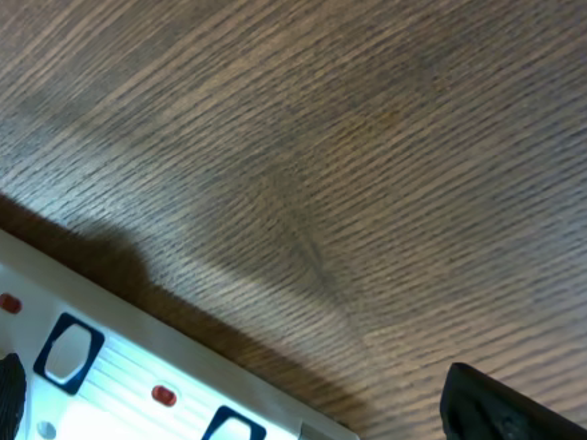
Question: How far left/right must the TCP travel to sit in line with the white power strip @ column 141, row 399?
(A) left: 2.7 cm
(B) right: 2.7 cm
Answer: A

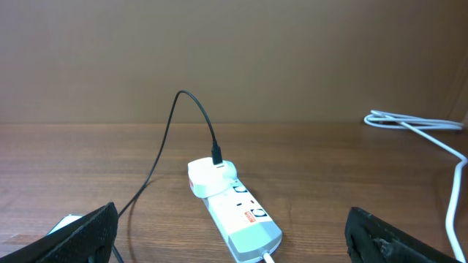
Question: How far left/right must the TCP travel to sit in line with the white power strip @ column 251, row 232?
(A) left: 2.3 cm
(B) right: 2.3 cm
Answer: B

